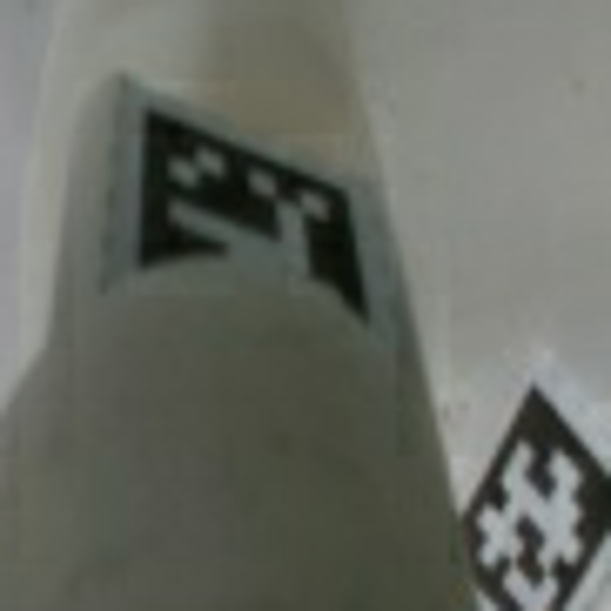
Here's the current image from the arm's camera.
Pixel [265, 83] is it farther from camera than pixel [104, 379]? Yes
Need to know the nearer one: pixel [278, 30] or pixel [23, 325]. Pixel [278, 30]
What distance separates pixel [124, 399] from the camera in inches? About 2.9 inches
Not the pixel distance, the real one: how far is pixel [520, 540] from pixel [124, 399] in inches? About 4.1 inches
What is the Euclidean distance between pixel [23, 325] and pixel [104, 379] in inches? About 2.9 inches
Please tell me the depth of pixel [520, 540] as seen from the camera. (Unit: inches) About 6.5 inches
